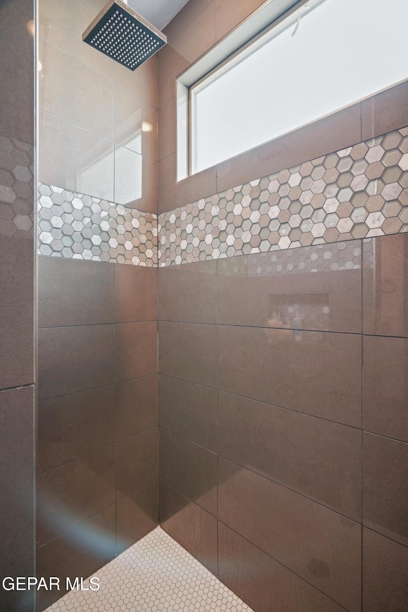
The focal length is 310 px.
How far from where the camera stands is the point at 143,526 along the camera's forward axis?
1.70 meters

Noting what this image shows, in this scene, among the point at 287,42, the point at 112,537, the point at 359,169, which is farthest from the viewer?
the point at 112,537

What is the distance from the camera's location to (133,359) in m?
1.65

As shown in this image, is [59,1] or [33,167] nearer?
[33,167]

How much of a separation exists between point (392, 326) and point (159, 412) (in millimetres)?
1309

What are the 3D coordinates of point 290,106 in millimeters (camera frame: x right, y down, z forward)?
(349, -805, 1247)

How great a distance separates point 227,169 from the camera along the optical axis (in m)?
1.39

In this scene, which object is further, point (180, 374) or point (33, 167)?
point (180, 374)

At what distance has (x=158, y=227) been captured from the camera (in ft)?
5.81

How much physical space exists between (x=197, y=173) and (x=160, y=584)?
194 centimetres

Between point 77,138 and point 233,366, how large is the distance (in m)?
1.25

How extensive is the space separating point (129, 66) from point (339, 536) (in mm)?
1889

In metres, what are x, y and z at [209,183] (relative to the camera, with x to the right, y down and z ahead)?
(0.03, -0.58, 1.47)

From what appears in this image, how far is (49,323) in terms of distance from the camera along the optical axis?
132 centimetres

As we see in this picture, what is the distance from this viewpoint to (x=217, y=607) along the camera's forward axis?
1309 millimetres

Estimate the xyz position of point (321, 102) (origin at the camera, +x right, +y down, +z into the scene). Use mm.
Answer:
(440, -759, 1154)

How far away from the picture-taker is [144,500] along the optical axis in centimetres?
171

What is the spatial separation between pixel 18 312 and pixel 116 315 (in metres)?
1.10

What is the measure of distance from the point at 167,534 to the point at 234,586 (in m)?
0.48

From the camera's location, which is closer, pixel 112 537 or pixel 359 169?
pixel 359 169

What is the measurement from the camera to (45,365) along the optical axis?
1304 mm

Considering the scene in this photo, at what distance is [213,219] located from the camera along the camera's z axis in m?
1.45

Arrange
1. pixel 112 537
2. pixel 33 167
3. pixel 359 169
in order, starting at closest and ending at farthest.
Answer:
pixel 33 167
pixel 359 169
pixel 112 537
